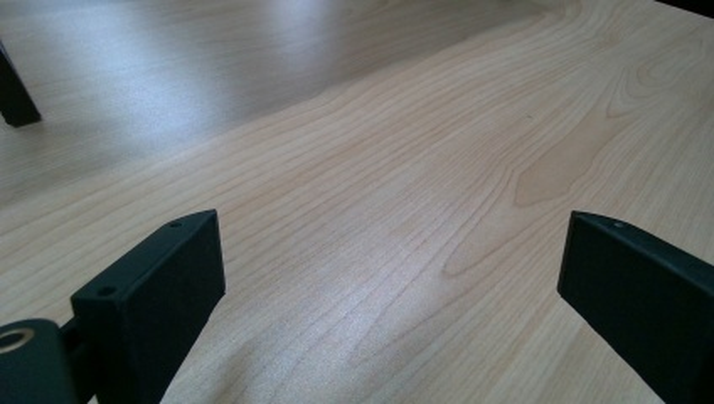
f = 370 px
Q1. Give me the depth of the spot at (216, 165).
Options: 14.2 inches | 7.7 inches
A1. 7.7 inches

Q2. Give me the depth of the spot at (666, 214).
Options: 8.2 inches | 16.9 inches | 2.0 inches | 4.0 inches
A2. 8.2 inches

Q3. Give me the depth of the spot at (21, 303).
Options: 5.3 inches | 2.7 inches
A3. 5.3 inches

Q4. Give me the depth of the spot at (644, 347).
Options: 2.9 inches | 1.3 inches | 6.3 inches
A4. 2.9 inches

